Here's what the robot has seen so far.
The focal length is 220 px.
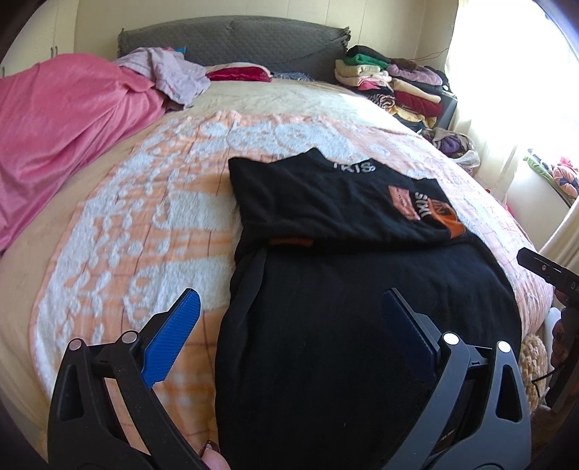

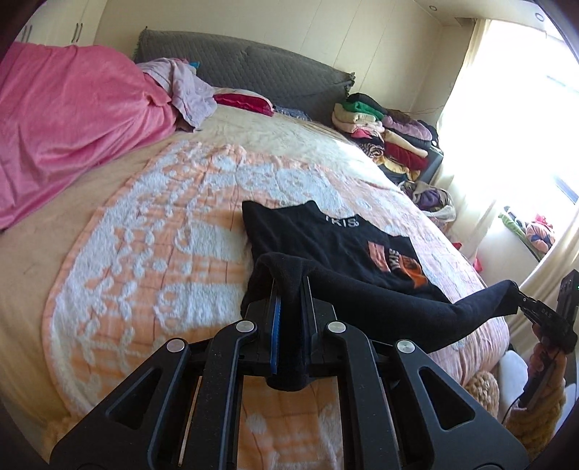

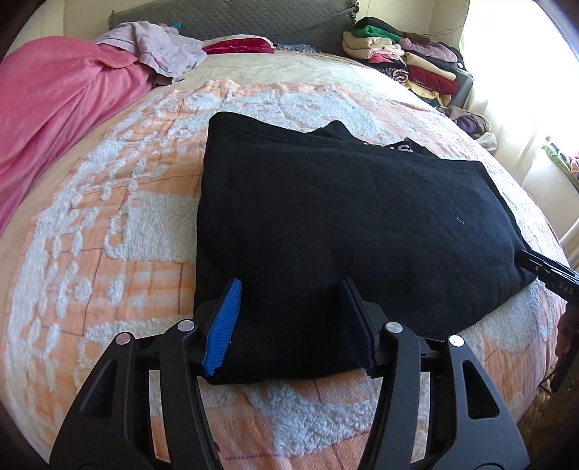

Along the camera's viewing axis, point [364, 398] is 95 mm out.
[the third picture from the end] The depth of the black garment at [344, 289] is 192 mm.
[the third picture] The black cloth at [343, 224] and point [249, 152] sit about 99 mm from each other.
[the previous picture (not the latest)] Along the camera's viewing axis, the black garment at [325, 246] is 367 mm out.
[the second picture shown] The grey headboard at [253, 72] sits 1624 mm from the camera.
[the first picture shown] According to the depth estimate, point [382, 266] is 218 mm from the camera.
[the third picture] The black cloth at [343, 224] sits 143 mm from the camera.
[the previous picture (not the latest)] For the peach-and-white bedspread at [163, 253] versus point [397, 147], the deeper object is point [397, 147].
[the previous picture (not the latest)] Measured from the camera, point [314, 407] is 178 mm away.
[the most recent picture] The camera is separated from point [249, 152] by 178 mm.
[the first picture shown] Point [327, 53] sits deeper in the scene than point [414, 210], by 1230 mm.
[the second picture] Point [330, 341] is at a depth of 69 mm.
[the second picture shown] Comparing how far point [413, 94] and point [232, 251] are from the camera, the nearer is point [232, 251].
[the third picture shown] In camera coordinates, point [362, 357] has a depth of 71 mm.
